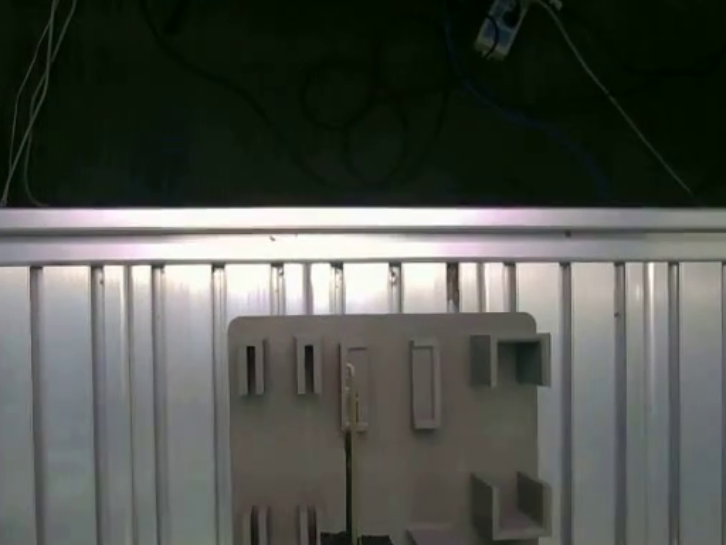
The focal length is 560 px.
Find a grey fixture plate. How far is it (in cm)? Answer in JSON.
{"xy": [448, 437], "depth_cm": 37.8}
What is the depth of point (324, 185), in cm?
120.0
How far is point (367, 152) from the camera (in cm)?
120.6
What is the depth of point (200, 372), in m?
0.38
